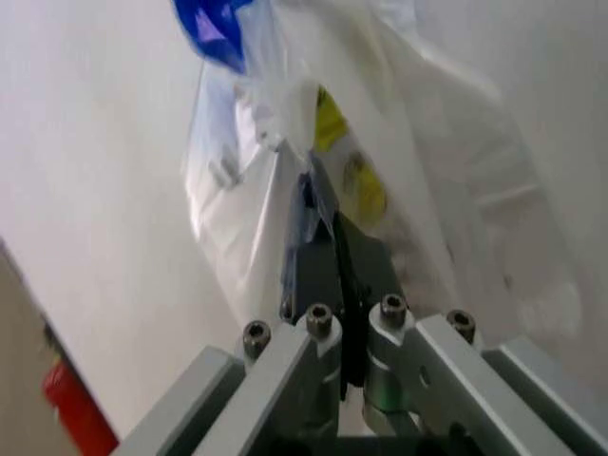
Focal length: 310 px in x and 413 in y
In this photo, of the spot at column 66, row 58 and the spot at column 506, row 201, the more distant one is the spot at column 66, row 58.
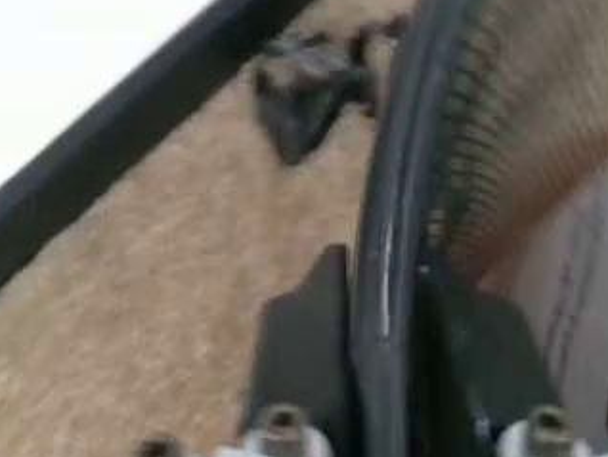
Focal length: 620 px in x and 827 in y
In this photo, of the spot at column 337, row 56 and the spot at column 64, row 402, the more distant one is the spot at column 337, row 56.
